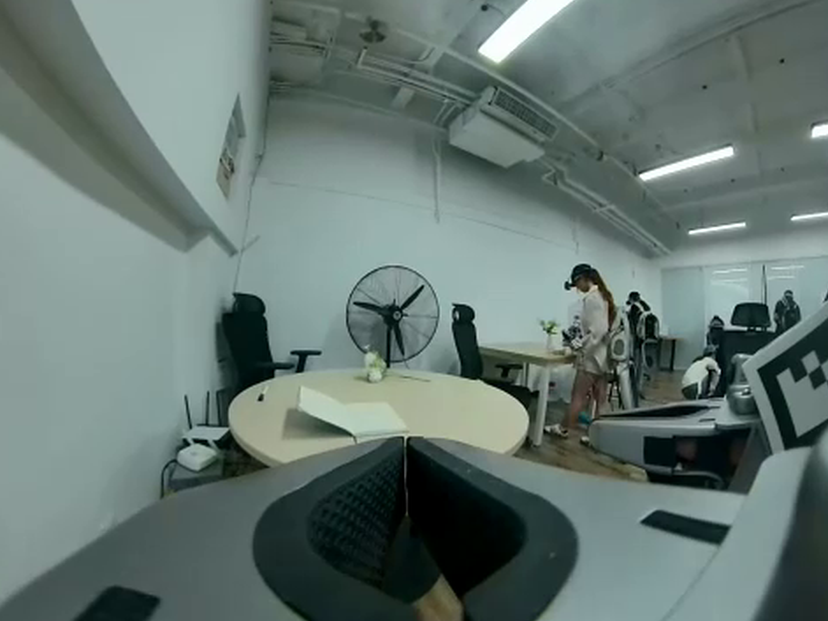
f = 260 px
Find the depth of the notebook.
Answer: 0.75 m.
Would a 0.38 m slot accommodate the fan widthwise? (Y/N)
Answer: N.
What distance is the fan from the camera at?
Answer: 2.13 m.
